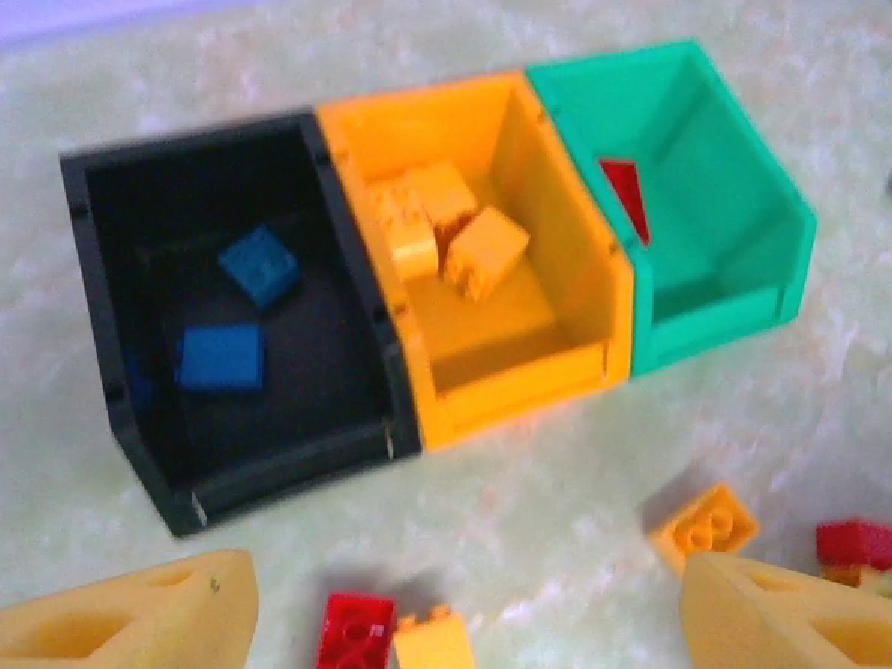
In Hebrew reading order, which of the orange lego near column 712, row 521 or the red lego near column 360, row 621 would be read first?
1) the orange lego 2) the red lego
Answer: 1
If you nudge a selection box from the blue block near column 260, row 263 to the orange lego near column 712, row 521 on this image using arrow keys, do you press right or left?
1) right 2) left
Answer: 1
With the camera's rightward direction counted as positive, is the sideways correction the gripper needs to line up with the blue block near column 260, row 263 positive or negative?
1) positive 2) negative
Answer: 2
